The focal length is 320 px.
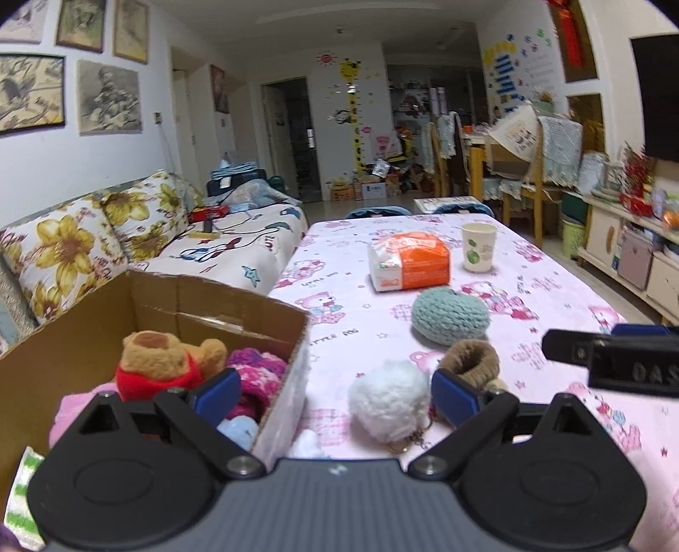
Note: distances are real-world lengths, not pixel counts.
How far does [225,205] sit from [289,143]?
3264 millimetres

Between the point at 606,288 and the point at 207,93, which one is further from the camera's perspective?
the point at 207,93

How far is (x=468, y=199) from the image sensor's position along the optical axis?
1.128 metres

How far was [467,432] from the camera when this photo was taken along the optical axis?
0.072 meters

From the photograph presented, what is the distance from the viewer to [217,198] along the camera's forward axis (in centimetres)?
184.0

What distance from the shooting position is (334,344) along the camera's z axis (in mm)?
385

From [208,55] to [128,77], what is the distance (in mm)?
1444

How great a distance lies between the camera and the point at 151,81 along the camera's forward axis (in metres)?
1.465

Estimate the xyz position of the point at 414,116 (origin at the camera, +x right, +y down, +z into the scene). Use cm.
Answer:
(119.3, -279.7, 422.0)

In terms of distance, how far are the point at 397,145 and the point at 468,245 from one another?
3800 mm

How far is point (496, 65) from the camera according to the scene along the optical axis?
7.371ft

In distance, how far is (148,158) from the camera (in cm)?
157.6

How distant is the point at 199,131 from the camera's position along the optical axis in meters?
2.530

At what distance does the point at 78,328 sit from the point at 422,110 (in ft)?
17.000

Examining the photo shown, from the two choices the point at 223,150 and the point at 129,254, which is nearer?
the point at 129,254

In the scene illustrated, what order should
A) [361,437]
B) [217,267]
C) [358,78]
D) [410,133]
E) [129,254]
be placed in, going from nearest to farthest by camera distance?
1. [361,437]
2. [217,267]
3. [129,254]
4. [358,78]
5. [410,133]

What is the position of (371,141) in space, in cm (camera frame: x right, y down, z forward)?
(44.0, -203.8, 378.3)

